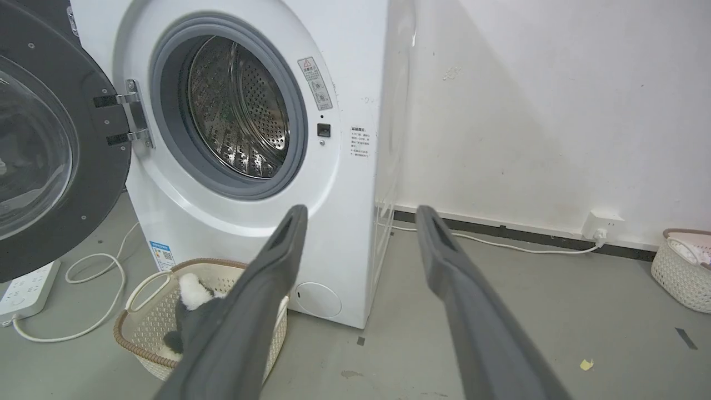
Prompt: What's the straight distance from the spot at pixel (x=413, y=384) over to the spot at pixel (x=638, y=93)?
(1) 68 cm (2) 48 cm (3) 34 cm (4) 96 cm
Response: (4)

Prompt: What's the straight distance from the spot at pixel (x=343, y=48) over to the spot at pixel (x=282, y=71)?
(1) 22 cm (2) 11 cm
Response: (2)

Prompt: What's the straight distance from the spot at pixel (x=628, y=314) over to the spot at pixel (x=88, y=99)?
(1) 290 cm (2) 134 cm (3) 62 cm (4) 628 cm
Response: (2)

